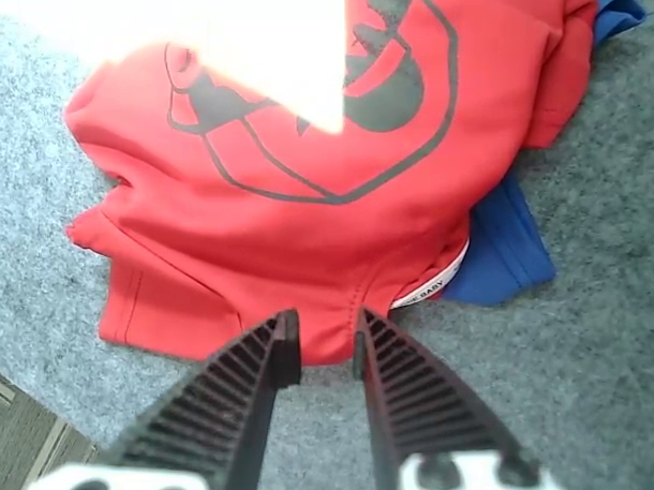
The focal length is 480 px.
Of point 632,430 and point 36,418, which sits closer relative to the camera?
point 632,430

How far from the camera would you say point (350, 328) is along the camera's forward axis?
0.23 m

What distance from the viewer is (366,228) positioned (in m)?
0.20

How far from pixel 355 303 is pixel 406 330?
0.135ft

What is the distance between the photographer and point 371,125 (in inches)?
8.11

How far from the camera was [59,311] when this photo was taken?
292mm

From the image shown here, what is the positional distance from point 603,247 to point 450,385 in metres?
0.18

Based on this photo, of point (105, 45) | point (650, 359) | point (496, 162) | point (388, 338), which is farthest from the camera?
point (105, 45)

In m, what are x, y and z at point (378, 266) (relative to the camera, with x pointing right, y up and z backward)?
(0.024, -0.010, -0.220)

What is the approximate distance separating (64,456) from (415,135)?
1165 millimetres

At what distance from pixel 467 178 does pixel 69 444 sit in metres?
1.15

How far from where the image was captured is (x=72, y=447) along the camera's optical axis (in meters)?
1.05

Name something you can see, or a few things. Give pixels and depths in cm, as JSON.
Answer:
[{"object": "blue shirt", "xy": [509, 252], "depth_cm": 23.6}]

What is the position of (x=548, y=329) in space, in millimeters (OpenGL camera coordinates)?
(110, -42, -242)

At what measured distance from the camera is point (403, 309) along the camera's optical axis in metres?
0.26

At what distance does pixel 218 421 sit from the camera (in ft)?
0.30

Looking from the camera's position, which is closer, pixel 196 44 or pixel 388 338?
pixel 388 338

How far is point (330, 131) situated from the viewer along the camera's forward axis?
20.5 centimetres
